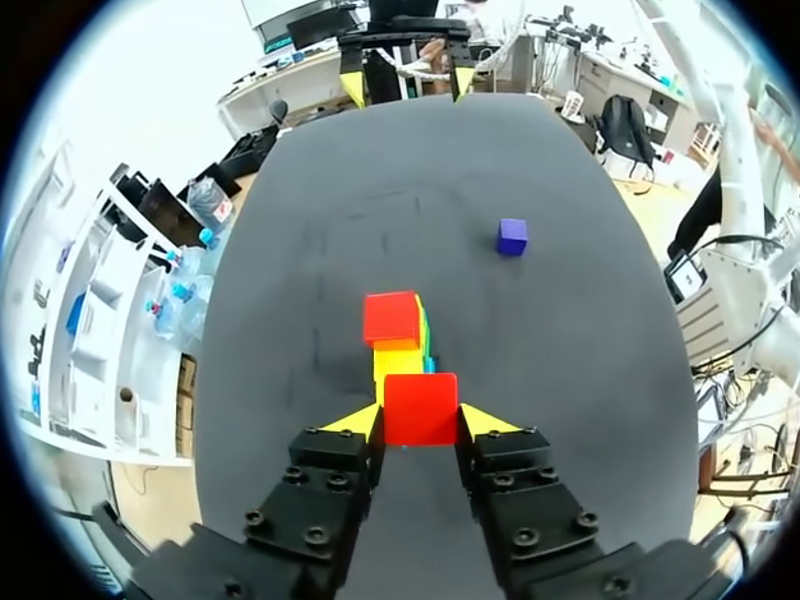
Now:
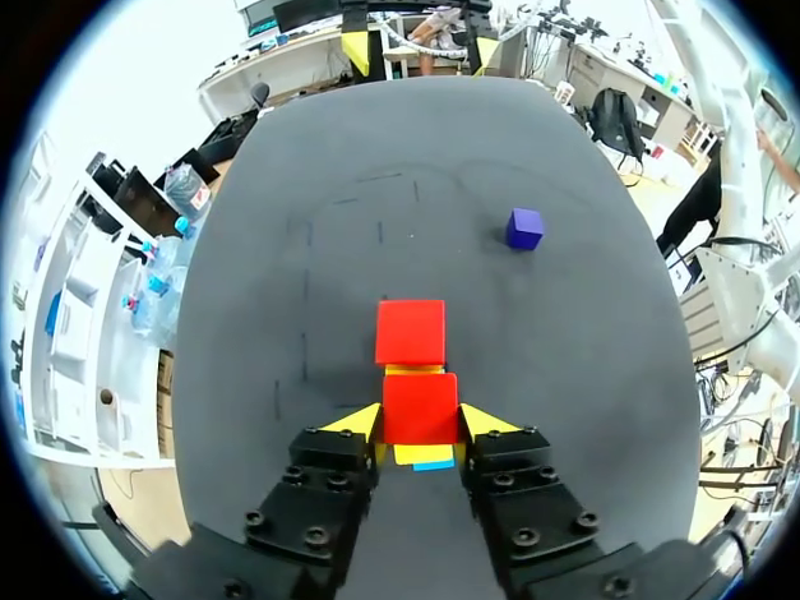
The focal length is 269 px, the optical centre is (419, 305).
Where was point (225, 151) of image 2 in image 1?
[246, 165]
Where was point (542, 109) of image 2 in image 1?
[541, 122]
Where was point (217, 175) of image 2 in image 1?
[239, 189]
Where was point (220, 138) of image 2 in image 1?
[241, 153]
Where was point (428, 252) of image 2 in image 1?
[426, 260]
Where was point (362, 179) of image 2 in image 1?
[371, 196]
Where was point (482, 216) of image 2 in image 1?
[476, 226]
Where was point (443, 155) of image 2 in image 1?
[443, 172]
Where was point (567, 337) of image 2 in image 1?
[554, 336]
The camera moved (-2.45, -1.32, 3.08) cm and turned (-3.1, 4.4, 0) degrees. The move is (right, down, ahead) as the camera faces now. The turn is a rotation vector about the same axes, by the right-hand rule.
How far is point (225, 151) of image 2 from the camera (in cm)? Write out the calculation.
Match in image 1: (246, 165)
Lens distortion: too large to triangulate
Depth by eye: about 152.2 cm
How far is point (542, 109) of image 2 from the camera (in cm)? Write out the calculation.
Match in image 1: (541, 122)
Lens distortion: too large to triangulate
Depth by eye: about 39.0 cm
